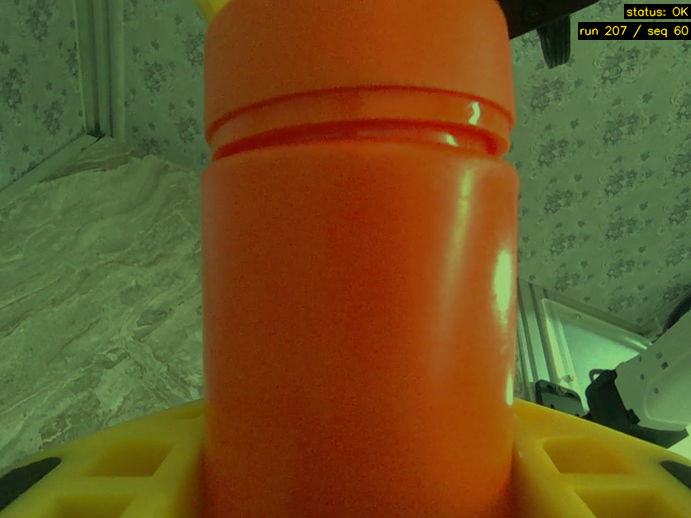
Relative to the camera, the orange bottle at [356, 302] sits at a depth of 5.0 cm.
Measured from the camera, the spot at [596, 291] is 76.0 cm away.
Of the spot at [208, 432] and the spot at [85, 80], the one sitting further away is the spot at [85, 80].
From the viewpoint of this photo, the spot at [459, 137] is 5.5 cm away.
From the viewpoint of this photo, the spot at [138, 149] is 64.5 cm away.
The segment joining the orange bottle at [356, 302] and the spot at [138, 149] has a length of 70.1 cm.
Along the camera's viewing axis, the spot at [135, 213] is 55.6 cm out.
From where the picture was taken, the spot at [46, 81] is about 54.1 cm away.
